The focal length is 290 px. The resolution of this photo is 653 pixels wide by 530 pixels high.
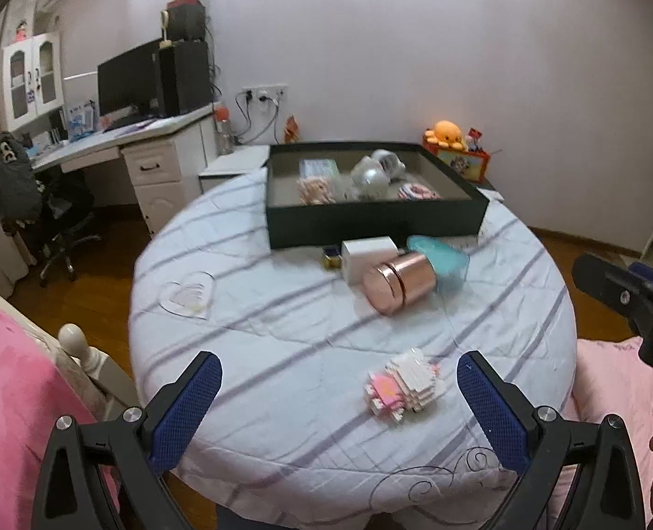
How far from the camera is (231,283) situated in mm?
277

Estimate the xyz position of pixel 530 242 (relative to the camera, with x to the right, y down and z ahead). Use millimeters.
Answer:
(303, -36, 345)

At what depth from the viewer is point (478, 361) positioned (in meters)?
0.09

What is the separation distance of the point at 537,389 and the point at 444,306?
0.12 m

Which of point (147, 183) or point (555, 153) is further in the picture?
point (555, 153)

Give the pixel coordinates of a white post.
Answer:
(73, 336)

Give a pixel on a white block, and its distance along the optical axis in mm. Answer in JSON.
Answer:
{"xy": [366, 251], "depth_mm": 266}

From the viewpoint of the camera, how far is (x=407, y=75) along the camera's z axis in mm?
1180

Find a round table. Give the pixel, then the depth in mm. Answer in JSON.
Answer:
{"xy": [269, 336], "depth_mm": 229}

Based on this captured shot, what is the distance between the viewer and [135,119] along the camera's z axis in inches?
45.29

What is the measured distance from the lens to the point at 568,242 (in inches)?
64.92

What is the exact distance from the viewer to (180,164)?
1.05 metres

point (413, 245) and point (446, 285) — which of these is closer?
point (446, 285)

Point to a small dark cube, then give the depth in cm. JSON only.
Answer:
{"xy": [330, 259], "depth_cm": 29.4}

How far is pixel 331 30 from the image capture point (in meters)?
1.06

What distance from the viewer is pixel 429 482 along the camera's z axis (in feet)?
0.46

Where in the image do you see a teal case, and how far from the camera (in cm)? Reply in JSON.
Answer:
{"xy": [445, 256], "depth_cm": 27.1}

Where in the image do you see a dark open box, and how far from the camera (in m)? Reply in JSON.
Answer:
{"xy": [371, 226], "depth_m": 0.318}

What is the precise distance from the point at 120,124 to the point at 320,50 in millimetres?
1191

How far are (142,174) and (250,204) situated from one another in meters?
1.02

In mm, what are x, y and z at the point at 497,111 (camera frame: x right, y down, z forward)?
(949, -875, 1214)

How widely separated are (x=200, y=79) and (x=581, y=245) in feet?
9.45

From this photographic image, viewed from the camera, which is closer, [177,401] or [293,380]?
[177,401]
